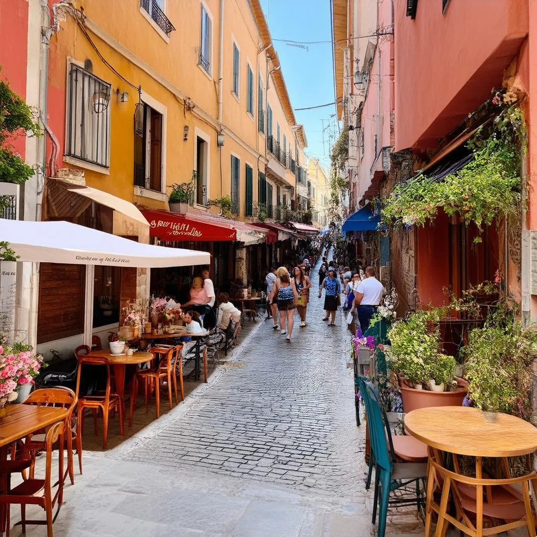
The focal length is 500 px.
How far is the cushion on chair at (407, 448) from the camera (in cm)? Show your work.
Edges: (393, 448), (427, 448)
Physical size ≈ 25.6 cm
Apparent size = 427 − 393 = 34 px
Distance = focal length × physical size / apparent size = 500 × 25.6 / 34 = 376.5 cm
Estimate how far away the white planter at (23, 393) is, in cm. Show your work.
Edges: (26, 383), (19, 403)
Physical size ≈ 20.7 cm
Apparent size = √((26 − 19)² + (403 − 383)²) = 21 px
Distance = focal length × physical size / apparent size = 500 × 20.7 / 21 = 492.9 cm
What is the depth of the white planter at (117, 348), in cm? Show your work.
Edges: (109, 346), (125, 346)
Physical size ≈ 21.6 cm
Apparent size = 125 − 109 = 16 px
Distance = focal length × physical size / apparent size = 500 × 21.6 / 16 = 675.0 cm
